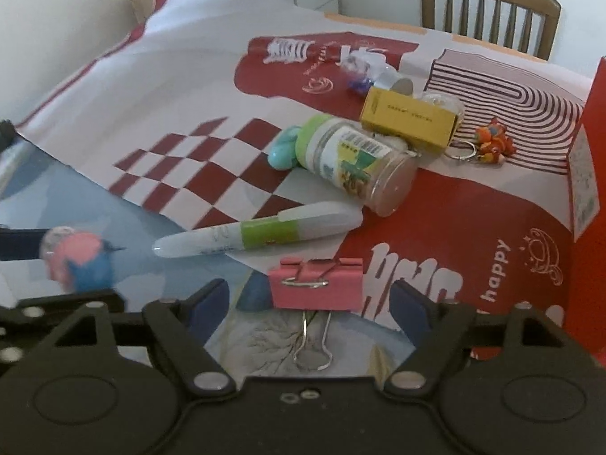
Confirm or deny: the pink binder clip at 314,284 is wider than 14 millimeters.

yes

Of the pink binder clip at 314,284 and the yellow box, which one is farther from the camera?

yellow box

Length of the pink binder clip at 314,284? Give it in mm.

50

